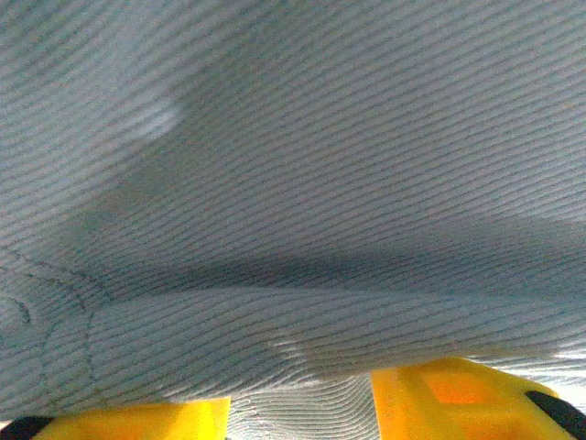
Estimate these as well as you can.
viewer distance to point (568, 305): 7.4 centimeters.
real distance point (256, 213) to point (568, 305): 6.8 centimeters.
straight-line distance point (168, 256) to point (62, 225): 2.2 centimeters.
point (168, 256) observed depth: 7.9 centimeters.
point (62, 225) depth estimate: 7.4 centimeters.
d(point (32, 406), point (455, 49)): 9.6 centimeters.
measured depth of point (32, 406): 6.2 centimeters.
